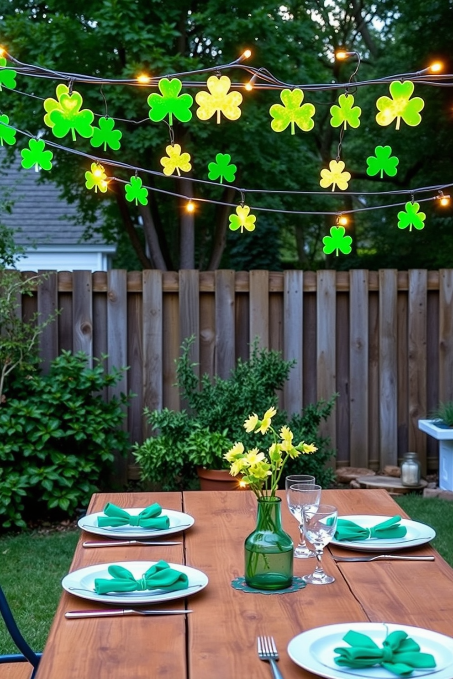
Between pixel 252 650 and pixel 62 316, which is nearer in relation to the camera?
pixel 252 650

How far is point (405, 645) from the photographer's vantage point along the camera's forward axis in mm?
1370

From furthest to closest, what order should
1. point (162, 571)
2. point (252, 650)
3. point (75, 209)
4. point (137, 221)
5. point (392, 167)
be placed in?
point (75, 209) → point (137, 221) → point (392, 167) → point (162, 571) → point (252, 650)

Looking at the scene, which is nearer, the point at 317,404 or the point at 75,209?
the point at 317,404

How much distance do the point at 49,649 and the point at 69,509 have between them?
10.7ft

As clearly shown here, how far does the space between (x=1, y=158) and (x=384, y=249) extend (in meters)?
7.13

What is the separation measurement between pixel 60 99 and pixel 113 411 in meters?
3.10

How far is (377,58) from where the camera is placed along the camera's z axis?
15047 mm

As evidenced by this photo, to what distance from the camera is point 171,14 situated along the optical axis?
8023 mm

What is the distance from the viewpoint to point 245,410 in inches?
183

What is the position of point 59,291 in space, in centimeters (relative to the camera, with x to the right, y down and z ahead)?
(-109, -31, 526)

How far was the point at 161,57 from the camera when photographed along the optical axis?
7.44 metres

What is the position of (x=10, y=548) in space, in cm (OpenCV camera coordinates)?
(-114, 111, 426)

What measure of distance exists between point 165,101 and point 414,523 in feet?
4.22

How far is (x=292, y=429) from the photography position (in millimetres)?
4730

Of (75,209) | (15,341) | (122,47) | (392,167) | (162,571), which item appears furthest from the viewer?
(75,209)

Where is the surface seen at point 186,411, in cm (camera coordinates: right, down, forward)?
(-26, 47, 528)

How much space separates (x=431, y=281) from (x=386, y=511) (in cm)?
349

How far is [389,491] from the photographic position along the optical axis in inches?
203

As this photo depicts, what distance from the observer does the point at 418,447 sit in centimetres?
563

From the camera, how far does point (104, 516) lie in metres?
2.25

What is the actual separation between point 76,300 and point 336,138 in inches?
535

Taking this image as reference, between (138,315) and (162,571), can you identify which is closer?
(162,571)
